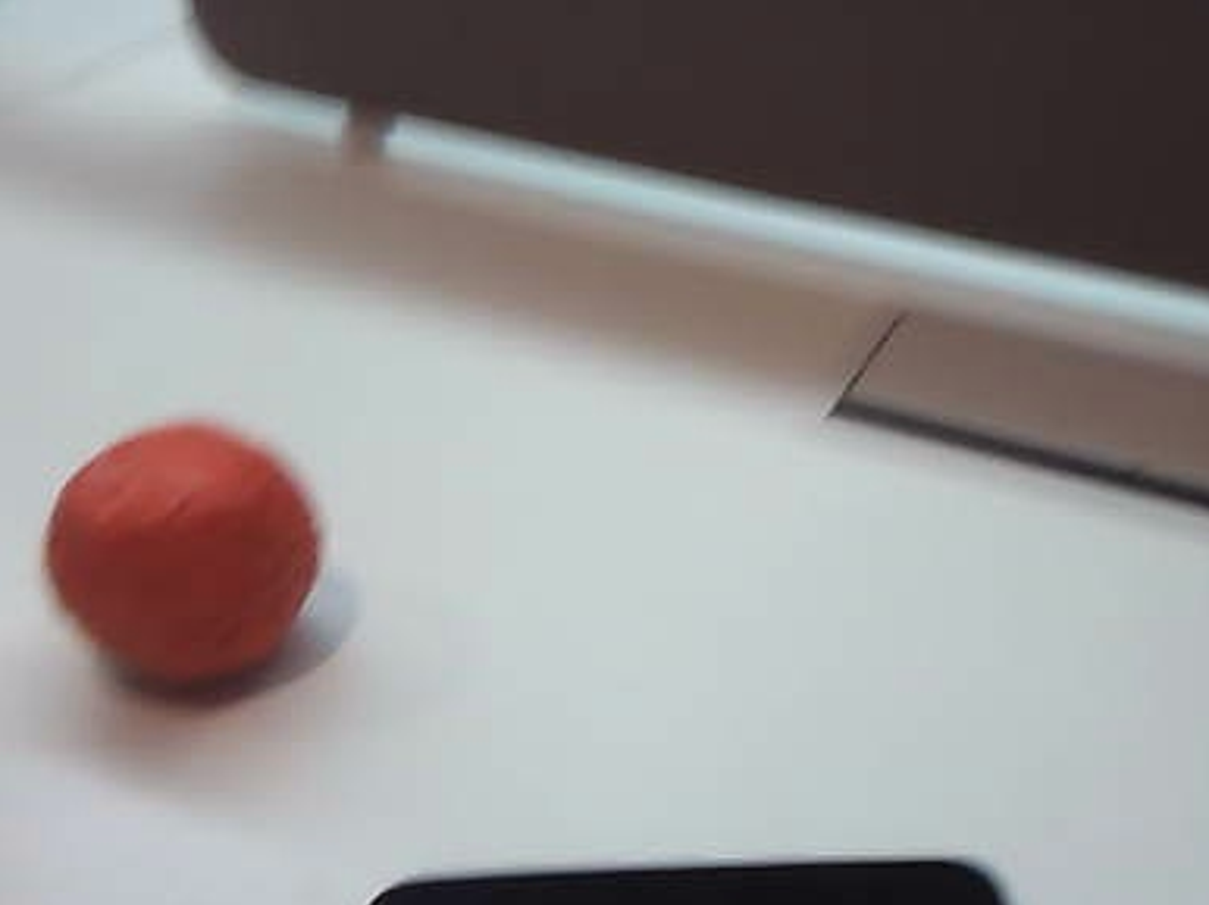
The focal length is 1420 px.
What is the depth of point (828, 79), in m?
0.63
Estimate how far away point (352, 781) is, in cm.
40.7
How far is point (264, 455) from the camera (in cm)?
42.4
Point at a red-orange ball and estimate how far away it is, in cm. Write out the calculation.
Location: (183, 537)
Endpoints: (95, 460), (279, 643)
Size in pixels = sqrt((279 - 95)^2 + (643 - 460)^2) = 260 px
Real size ≈ 7.4 cm
Depth = focal length * real size / size in pixels = 1420 * 7.4 / 260 = 40.4 cm
